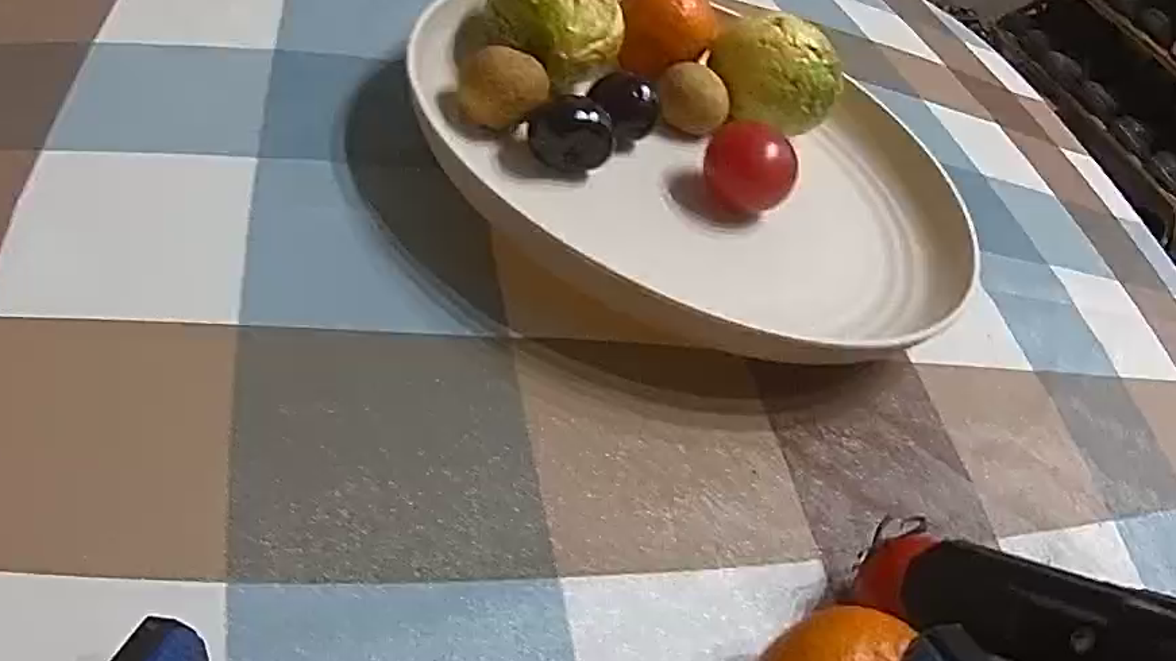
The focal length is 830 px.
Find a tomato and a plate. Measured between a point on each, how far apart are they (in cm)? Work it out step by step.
Tomato: at (750, 165), depth ≈ 24.1 cm
Plate: at (862, 262), depth ≈ 26.5 cm
Difference in the image plane ≈ 5.1 cm
Depth difference = 26.5 - 24.1 = 2.4 cm
Distance = √(difference in the image plane² + depth difference²) = √(5.1² + 2.4²) = 5.6 cm
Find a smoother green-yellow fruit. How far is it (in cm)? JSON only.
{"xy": [779, 68], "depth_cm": 26.7}
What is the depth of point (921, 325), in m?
0.229
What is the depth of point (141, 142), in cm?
21.1
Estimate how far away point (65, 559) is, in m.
0.135
